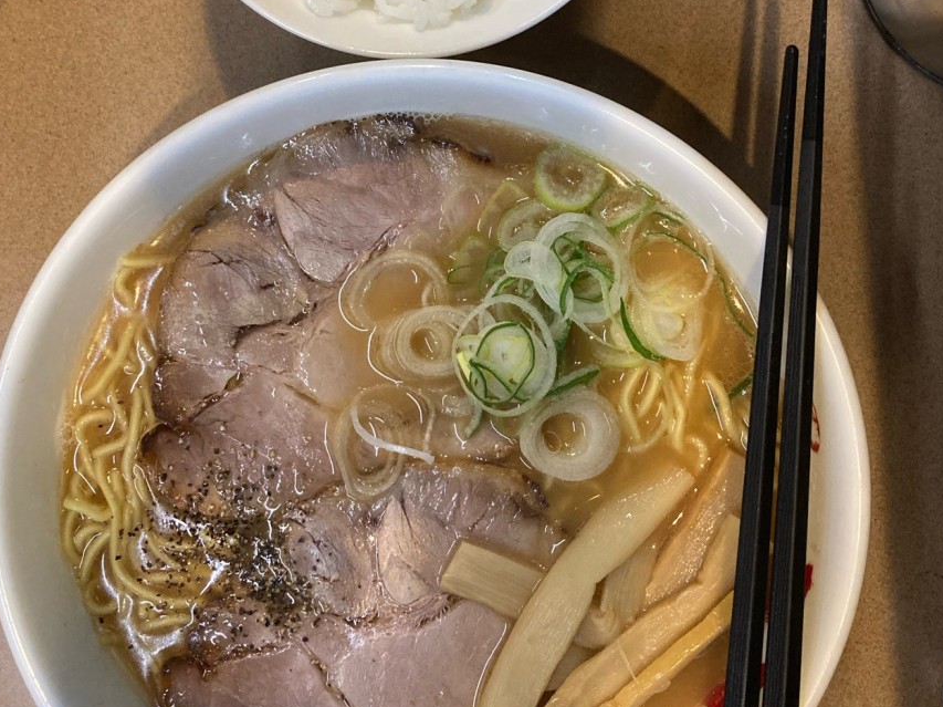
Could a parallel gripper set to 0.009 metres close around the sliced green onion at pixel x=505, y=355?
no
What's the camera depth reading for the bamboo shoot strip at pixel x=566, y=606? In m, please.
0.282
